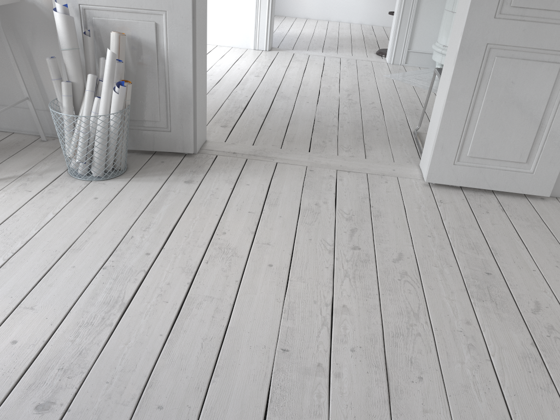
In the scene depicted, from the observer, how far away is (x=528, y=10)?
221 centimetres

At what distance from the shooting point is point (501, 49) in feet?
7.55

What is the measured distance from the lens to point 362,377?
1.46m

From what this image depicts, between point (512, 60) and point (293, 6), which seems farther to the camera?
point (293, 6)

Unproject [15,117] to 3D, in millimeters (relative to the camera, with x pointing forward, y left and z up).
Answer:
(2836, 1546, 529)

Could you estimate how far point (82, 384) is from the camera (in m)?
1.36

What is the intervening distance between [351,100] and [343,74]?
0.85 metres

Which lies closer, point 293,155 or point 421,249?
point 421,249

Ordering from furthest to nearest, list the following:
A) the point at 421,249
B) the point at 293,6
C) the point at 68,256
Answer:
the point at 293,6
the point at 421,249
the point at 68,256

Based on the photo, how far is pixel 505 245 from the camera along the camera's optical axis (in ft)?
7.20

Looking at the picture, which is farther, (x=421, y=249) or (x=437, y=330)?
(x=421, y=249)

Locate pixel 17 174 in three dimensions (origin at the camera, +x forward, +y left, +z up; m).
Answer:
(2.42, 1.31, 0.17)

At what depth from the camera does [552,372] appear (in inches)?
60.7

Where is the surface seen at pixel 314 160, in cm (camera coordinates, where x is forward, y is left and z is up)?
(285, -20, 28)

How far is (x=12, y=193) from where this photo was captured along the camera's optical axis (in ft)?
7.38

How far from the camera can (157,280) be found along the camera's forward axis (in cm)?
179

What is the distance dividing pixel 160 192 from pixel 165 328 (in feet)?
3.10

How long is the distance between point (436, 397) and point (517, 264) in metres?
0.91

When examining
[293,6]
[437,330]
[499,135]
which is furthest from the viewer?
[293,6]

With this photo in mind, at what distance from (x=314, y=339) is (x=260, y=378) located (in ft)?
0.78

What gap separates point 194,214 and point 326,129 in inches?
57.2

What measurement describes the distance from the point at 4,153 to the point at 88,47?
77 cm

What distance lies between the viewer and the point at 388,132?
3396 mm
